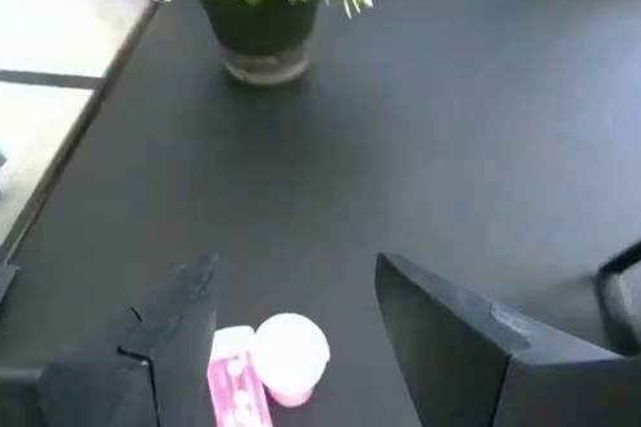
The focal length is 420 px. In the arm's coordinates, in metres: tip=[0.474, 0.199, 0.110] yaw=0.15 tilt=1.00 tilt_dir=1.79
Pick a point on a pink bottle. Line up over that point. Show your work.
Pink bottle: pixel (236, 386)
Spot straight below the gripper: (310, 384)
Offset right in the picture: about -0.031 m
Offset up in the picture: about -0.005 m
Picture right, in the arm's axes = (cos(yaw), sin(yaw)) = (cos(0.15), sin(0.15)) = (0.989, 0.149)
Picture up, in the arm's axes = (-sin(yaw), cos(yaw)) = (-0.149, 0.989)
Move = offset right * picture right + offset up * picture up = -0.031 * (0.989, 0.149) + (-0.005) * (-0.149, 0.989) = (-0.030, -0.010) m
New position = tip + move = (0.474, 0.199) + (-0.030, -0.010) = (0.444, 0.189) m
Length of the move = sqrt((-0.030)^2 + (-0.010)^2) = 0.032 m
Lined up already (within 0.02 m)? 0.032 >= 0.02, so no
